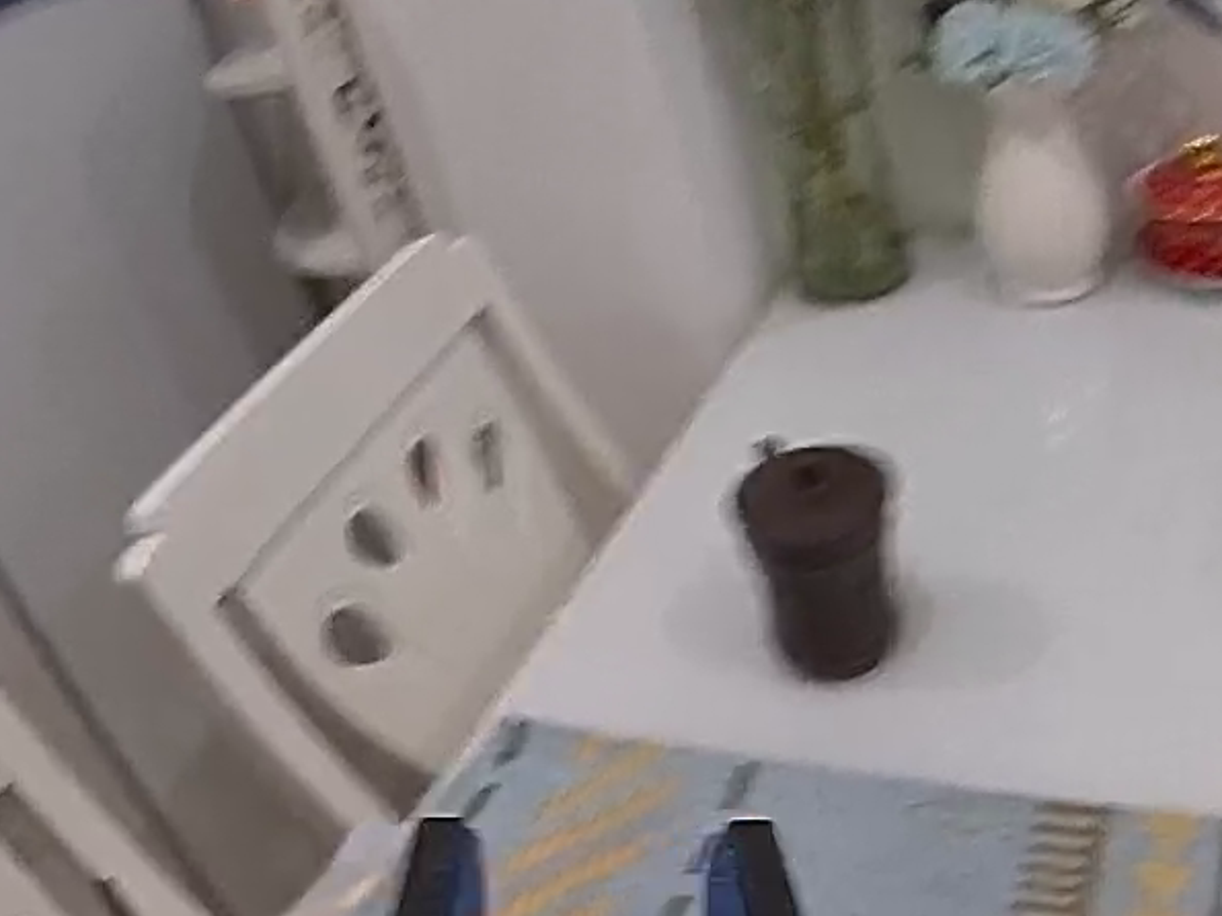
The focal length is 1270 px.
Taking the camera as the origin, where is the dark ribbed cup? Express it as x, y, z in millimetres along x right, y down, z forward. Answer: (114, 11, 565)
